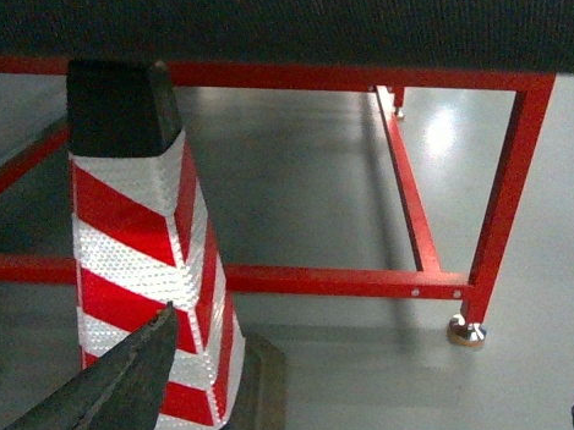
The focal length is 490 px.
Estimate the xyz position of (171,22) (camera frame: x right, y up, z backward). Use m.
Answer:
(-0.031, 0.053, -0.136)

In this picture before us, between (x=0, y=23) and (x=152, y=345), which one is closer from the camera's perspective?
(x=152, y=345)

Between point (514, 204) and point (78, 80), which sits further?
point (514, 204)

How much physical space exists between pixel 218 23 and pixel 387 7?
1.76 inches

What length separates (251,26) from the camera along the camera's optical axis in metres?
0.132

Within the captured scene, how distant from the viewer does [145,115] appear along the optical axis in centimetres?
51.8

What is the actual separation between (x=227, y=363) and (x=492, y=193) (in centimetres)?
52.2

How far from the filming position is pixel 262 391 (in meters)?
0.846

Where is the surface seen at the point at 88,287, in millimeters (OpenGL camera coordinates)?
(-236, -87, -599)

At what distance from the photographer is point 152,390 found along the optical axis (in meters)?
0.093

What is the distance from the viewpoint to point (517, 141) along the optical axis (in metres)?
0.740

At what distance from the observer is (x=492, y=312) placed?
1.031 m

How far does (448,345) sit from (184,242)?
62.3cm

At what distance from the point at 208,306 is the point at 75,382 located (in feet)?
1.954

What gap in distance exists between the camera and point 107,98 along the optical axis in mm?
512

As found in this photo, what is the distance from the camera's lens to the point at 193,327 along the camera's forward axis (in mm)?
622

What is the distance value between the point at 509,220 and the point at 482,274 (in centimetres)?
12.0

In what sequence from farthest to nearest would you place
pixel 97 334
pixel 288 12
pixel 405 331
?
pixel 405 331, pixel 97 334, pixel 288 12

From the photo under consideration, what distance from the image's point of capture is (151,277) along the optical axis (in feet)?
1.935

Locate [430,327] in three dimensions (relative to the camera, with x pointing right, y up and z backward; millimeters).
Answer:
(297, -235, -998)

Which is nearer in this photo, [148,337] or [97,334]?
[148,337]

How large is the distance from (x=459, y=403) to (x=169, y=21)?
0.883m

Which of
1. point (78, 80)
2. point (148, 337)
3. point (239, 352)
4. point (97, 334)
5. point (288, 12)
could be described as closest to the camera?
point (148, 337)
